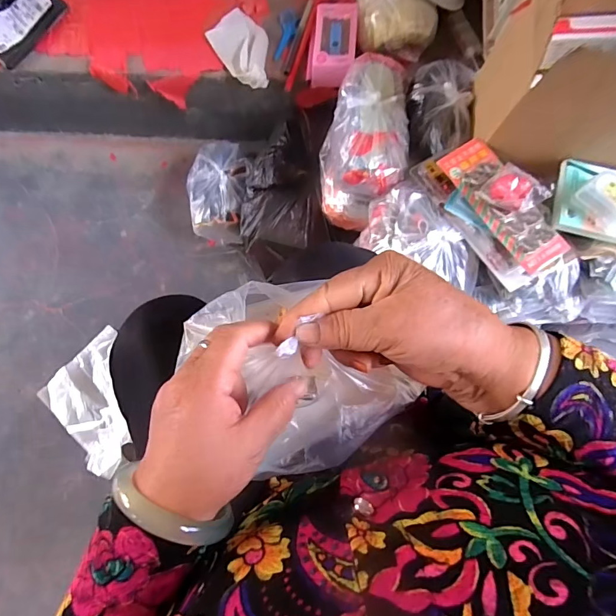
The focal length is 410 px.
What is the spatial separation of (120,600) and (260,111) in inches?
31.33

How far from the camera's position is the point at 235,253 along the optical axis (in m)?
0.841

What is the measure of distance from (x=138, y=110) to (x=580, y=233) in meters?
0.763

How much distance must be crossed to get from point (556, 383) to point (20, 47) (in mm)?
943

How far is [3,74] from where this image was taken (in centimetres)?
71.3

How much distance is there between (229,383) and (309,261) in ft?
0.737

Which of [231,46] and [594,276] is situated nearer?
[594,276]

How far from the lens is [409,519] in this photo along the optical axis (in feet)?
0.669

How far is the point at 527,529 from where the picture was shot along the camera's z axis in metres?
0.186

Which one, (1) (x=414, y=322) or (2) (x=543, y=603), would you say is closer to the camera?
(2) (x=543, y=603)

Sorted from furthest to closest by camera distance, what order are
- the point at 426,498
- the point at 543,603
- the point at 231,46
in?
the point at 231,46
the point at 426,498
the point at 543,603

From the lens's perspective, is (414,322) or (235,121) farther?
(235,121)

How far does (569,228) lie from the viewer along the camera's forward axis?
1.892 ft

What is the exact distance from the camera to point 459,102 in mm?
635

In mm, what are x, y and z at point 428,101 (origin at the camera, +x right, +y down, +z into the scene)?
(163, -286, 633)

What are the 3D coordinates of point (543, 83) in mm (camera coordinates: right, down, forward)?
(240, -230, 484)

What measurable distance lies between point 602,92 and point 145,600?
1.941ft

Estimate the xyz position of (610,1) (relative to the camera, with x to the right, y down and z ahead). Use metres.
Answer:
(0.339, -0.344, 0.546)

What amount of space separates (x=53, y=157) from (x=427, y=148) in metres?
0.768

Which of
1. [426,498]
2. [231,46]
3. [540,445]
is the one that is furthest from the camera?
[231,46]

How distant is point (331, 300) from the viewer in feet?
0.803

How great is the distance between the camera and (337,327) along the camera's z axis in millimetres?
240

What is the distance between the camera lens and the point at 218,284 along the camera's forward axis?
2.725ft
